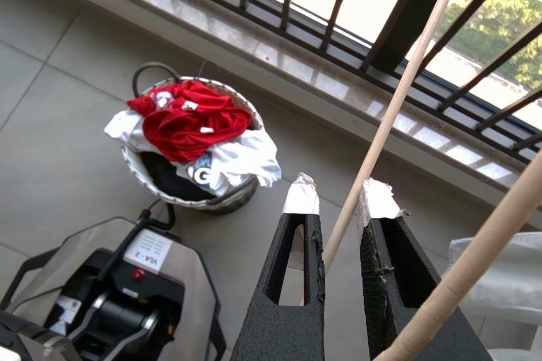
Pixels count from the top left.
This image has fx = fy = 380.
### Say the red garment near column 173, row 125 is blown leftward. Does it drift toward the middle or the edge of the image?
The edge.

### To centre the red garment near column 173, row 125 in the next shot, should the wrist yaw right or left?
Left.

